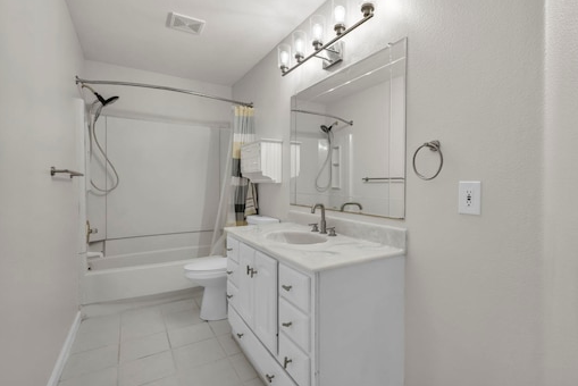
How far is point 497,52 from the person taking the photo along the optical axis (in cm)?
94

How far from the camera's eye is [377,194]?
1491 millimetres

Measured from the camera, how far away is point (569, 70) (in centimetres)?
77

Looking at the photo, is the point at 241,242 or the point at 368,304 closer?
the point at 368,304

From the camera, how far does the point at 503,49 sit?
3.02 ft

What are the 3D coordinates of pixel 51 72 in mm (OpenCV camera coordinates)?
(-1322, -685, 1761)

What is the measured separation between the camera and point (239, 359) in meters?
1.89

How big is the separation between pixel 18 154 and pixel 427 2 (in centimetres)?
179

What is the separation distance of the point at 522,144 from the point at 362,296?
0.82 metres

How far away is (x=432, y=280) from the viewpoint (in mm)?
1204

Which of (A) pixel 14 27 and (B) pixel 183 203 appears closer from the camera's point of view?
(A) pixel 14 27

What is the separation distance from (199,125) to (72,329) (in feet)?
7.22

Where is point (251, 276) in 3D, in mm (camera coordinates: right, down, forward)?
(-196, 460, 1653)

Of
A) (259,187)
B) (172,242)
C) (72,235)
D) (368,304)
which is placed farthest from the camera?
(172,242)

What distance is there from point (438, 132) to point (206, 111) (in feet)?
9.54

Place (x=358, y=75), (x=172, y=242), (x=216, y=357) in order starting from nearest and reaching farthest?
(x=358, y=75) < (x=216, y=357) < (x=172, y=242)

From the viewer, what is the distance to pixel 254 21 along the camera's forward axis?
2109 millimetres

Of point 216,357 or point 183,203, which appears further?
point 183,203

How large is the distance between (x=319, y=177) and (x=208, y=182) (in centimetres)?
199

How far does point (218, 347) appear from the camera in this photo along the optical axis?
6.67ft

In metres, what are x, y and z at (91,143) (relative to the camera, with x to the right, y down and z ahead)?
(-1.90, -0.49, 3.03)

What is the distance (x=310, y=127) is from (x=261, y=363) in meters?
1.47

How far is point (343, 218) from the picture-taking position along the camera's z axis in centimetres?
172
